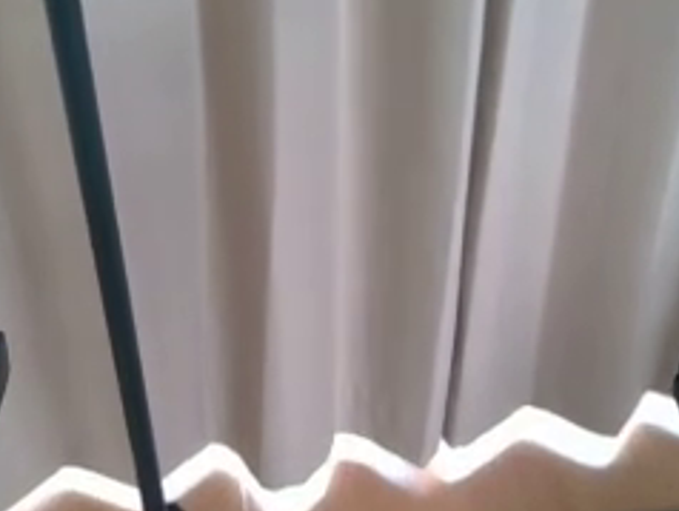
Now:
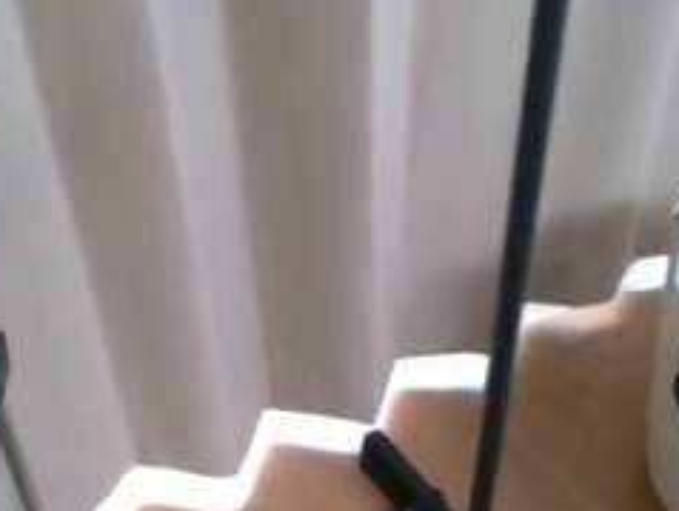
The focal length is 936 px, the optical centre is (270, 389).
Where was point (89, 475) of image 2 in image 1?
[499, 399]
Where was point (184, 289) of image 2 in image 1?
[634, 266]
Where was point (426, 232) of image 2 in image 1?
out of view
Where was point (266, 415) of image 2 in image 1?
[649, 394]
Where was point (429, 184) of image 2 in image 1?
out of view
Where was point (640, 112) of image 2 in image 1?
out of view
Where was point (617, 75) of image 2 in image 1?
out of view
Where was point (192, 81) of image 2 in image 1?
out of view
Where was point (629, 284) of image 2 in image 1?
out of view
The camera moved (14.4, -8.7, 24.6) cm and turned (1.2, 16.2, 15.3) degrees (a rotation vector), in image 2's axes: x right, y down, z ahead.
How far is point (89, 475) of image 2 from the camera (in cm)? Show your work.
In image 1: (499, 399)
Lens distortion: small
Without the rotation = (499, 399) rotated by (-1.2, -16.2, -15.3) degrees = (230, 394)
Parallax in x = 230 - 89 = 141 px
Pixels from centre = 230 - 270 = -40 px
Depth = (focal length * move right - pixels from centre * move ahead) / parallax = (936 * 14.4 - (-40) * 24.6) / 141 = (13478.4 - (-984)) / 141 = 14462.4 / 141 = 102.6 cm
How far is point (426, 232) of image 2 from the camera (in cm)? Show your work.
In image 1: out of view, so can't triangulate
Depth: about 110.3 cm
